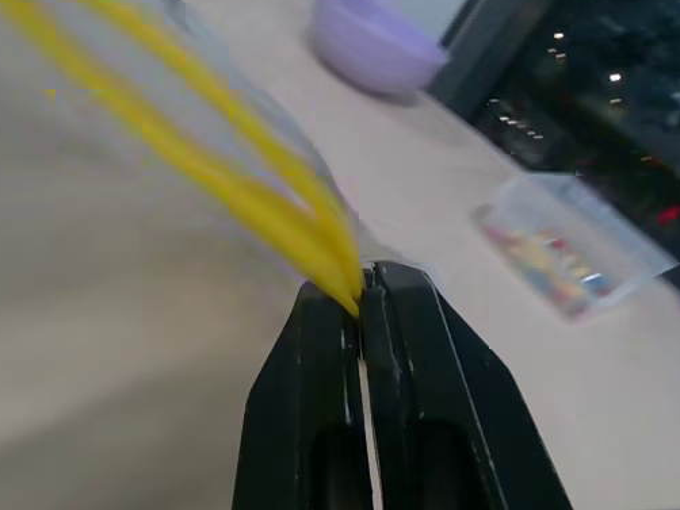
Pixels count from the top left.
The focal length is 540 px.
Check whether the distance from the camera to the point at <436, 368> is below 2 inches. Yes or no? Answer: No
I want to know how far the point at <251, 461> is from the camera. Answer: The camera sees the point at <251, 461> at a depth of 2.4 inches.
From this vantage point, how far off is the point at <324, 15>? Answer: The range from the camera to the point at <324, 15> is 16.8 inches.
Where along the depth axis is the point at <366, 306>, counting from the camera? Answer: From the lens, the point at <366, 306> is about 3.1 inches away.
